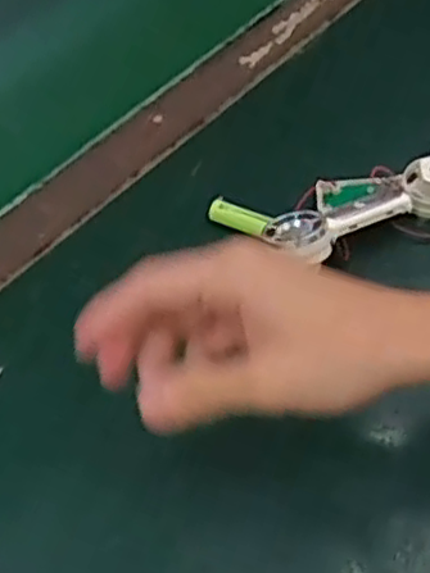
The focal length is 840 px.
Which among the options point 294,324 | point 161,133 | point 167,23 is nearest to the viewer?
point 294,324

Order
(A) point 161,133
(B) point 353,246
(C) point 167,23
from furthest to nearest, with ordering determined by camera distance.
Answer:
(C) point 167,23, (A) point 161,133, (B) point 353,246

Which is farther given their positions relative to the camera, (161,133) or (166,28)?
(166,28)

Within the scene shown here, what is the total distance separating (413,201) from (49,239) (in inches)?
9.25

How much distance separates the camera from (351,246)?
51.8cm

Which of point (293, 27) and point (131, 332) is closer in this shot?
point (131, 332)

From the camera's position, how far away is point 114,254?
20.86 inches

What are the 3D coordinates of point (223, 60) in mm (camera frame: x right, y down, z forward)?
(6, -174, 632)

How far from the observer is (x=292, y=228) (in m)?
0.497

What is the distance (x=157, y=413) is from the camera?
0.368 m

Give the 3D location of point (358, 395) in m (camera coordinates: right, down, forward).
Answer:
(0.060, 0.045, 0.352)

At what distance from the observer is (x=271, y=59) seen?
24.15 inches

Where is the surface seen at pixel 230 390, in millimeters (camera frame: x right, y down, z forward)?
(7, 43, 353)

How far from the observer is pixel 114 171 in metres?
0.581

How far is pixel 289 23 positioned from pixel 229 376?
38.3 centimetres

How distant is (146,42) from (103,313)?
0.492 metres

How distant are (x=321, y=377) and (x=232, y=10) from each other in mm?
490

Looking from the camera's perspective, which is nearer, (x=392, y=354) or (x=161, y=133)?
(x=392, y=354)

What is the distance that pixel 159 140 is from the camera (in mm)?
595

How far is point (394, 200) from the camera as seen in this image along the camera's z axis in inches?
19.71

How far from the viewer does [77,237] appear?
526 mm

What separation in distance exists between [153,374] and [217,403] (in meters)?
0.036

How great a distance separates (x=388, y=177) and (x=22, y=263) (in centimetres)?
23.9
